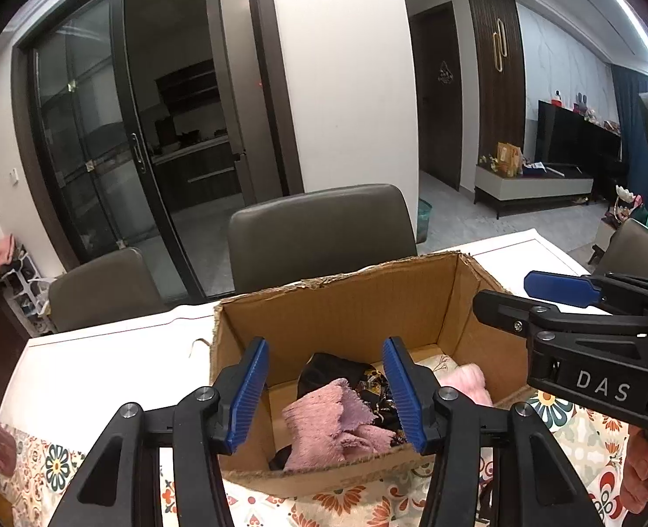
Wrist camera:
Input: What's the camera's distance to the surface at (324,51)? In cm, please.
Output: about 87.7 cm
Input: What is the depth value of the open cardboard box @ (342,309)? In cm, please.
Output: about 24.4 cm
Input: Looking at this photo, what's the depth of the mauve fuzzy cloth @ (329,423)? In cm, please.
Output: about 19.4 cm
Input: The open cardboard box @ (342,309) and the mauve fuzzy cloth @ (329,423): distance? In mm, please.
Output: about 103 mm
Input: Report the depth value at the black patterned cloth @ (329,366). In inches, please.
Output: about 10.4 in
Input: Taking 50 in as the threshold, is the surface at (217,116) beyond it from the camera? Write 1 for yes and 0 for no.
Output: 1
